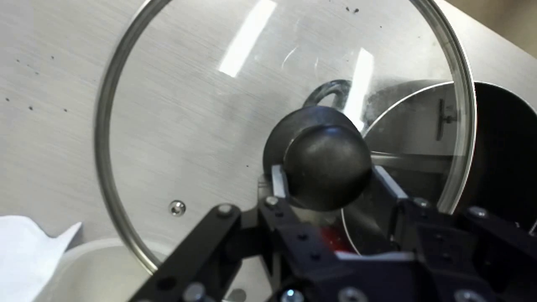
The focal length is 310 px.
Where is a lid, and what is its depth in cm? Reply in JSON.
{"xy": [235, 61], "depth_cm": 39.9}
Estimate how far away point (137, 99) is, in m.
0.401
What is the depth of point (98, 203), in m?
0.429
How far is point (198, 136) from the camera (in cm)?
41.9
